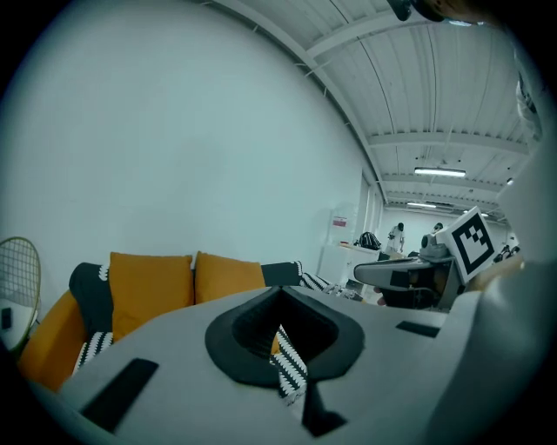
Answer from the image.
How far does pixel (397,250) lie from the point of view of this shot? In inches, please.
Estimated at 130.4in.
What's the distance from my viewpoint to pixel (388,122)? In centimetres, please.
Maybe 155.9cm.
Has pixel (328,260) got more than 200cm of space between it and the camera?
No
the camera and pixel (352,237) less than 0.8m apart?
No
